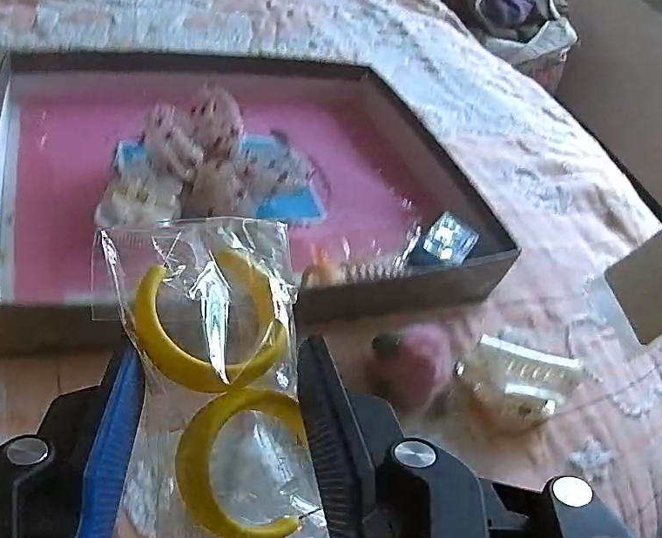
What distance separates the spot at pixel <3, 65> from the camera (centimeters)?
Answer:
29.1 centimeters
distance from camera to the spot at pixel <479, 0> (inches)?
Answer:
57.2 inches
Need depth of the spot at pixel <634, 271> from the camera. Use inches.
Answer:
8.5 inches
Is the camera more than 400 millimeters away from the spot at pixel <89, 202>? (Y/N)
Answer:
N
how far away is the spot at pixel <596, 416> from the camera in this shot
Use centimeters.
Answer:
31.3 centimeters
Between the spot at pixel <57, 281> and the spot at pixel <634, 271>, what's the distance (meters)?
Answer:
0.276 meters
